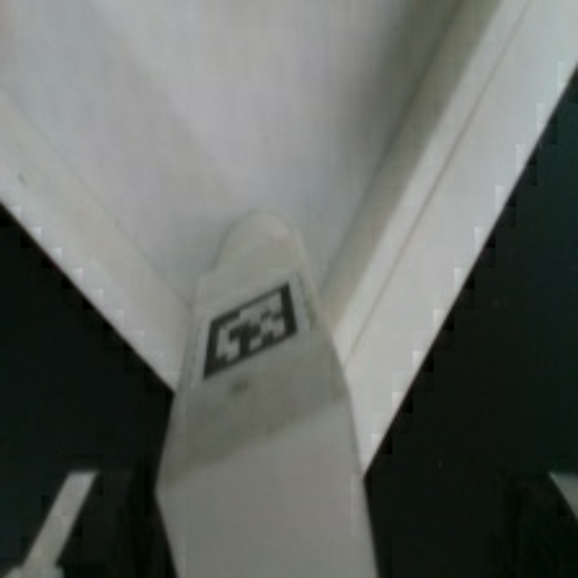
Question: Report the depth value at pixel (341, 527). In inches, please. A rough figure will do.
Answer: 3 in

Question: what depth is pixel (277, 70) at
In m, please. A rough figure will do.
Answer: 0.14 m

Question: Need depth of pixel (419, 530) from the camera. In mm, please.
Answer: 186 mm

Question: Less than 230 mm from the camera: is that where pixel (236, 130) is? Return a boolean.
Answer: true

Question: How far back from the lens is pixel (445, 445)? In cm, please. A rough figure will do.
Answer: 18 cm

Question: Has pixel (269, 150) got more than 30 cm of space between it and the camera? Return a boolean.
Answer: false

